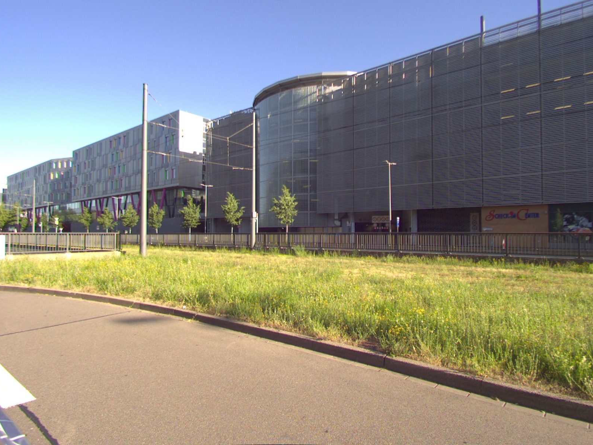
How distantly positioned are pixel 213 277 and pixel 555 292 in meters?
8.58

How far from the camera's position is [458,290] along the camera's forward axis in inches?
311

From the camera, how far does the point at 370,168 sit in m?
49.9

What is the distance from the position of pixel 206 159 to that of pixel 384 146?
124ft

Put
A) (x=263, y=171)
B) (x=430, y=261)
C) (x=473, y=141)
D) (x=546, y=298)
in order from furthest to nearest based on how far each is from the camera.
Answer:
(x=263, y=171)
(x=473, y=141)
(x=430, y=261)
(x=546, y=298)

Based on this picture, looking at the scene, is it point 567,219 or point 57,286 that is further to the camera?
point 567,219

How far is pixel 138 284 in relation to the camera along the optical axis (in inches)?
358

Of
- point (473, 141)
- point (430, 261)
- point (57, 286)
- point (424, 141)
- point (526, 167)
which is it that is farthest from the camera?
point (424, 141)

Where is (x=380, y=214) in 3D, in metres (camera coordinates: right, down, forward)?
(13.00, -1.28, 57.74)

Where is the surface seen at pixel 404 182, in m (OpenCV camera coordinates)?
(13.48, -4.84, 46.99)

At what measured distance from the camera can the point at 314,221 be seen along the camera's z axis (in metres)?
56.1

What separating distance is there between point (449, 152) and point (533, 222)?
11252 mm

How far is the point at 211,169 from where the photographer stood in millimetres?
71242

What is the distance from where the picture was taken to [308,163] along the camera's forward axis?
185 feet

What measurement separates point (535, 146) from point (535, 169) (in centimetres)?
223

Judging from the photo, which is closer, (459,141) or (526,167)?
(526,167)

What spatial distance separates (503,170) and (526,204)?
13.6 ft

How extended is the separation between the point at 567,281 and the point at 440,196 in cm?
3457

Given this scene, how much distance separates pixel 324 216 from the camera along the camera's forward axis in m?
55.8

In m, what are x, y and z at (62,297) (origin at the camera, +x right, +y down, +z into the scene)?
(-5.37, 1.66, 8.27)

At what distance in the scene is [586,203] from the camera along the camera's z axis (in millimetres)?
36388

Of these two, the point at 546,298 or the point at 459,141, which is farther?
the point at 459,141

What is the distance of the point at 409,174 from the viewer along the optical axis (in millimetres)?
46508
